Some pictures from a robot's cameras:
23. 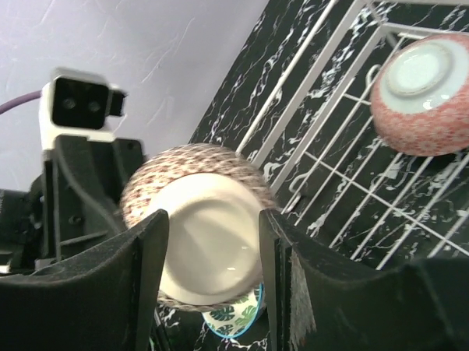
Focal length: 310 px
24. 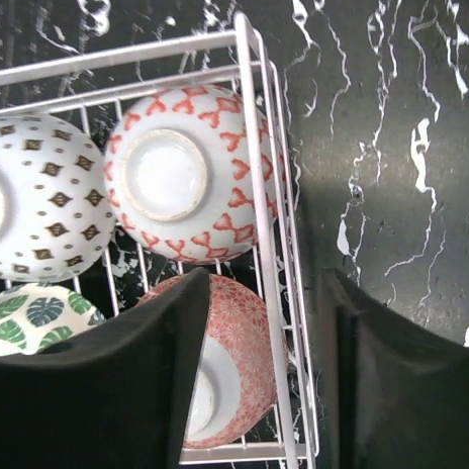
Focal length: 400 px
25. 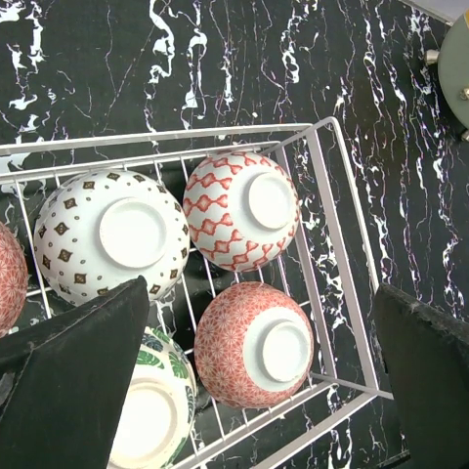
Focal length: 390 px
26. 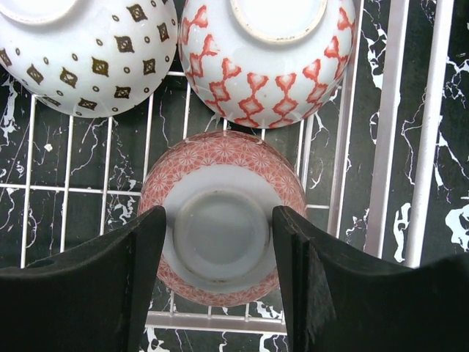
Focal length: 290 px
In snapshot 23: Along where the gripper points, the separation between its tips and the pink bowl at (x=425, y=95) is 127 mm.
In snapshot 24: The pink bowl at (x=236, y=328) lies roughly 98 mm from the fingertips.
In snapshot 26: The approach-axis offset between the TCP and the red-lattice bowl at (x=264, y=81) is 57 mm.
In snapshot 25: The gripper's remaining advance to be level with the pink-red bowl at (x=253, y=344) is 51 mm.
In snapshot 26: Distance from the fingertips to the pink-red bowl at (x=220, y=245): 18 mm.
